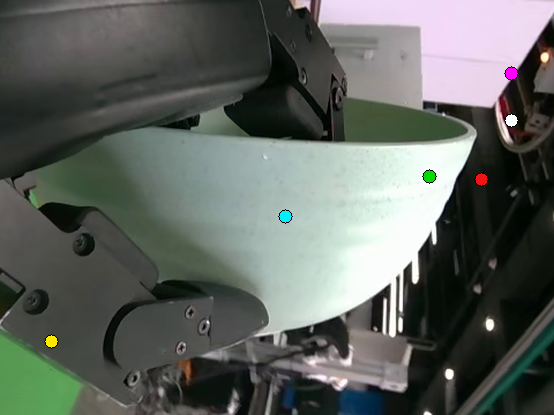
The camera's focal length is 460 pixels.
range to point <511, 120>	5.59 meters.
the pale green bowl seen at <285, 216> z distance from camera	0.14 meters.
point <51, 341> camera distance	0.09 meters.
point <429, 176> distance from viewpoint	0.16 meters.
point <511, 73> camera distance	2.12 meters.
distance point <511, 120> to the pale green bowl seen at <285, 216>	6.30 meters.
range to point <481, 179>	5.67 meters.
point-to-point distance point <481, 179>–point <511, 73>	3.85 meters.
